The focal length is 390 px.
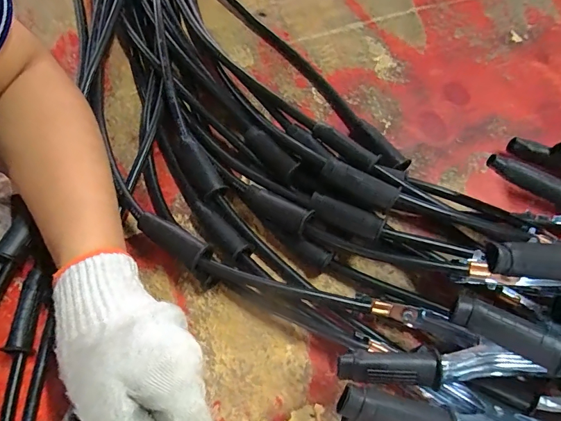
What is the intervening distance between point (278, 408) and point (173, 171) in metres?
0.21

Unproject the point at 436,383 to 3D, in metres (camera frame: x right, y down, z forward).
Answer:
(0.094, 0.104, 0.238)

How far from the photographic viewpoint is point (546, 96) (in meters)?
0.41

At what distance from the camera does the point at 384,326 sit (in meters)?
0.31

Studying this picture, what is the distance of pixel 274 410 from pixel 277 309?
70 millimetres

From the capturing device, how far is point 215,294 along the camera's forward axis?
0.32m

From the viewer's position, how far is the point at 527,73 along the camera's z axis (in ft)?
1.39

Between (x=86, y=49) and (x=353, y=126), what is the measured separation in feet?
0.93

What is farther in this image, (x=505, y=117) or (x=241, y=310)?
(x=505, y=117)

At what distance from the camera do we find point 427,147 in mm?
371

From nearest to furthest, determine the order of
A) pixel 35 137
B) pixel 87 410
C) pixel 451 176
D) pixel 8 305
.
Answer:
pixel 87 410 → pixel 35 137 → pixel 8 305 → pixel 451 176

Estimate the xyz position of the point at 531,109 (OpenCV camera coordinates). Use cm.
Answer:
(25.2, -10.1, 39.6)

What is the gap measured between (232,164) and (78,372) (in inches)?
7.67

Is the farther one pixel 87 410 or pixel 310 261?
pixel 310 261

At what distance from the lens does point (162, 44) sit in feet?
1.20

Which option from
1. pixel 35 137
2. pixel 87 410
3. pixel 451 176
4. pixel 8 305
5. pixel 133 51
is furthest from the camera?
pixel 133 51

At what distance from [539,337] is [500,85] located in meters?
0.29

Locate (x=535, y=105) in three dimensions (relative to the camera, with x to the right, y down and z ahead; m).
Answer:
(0.259, -0.107, 0.400)

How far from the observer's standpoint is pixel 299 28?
0.43 meters

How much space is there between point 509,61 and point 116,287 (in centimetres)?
45.0

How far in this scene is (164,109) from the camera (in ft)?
1.18

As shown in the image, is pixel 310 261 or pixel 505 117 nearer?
pixel 310 261

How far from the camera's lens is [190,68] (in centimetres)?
37.7
